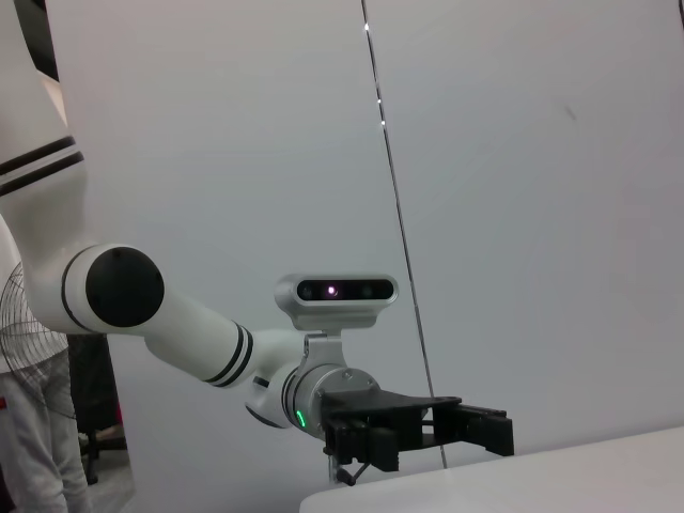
Point 415,200 — depth? Roughly is fine.
33 in
Tell me which of point 455,112 and point 91,282 sits nearer to the lens.
point 91,282
camera to point 553,126 distance pls
Roughly is fine.
33 in
Is point 360,34 more distant from the camera than 80 in? (yes/no)
no
distance from camera to point 236,308? Roughly is fine.
34 in
Could you estimate how far point 70,66 is from the camera? Roughly is fine.
33 in
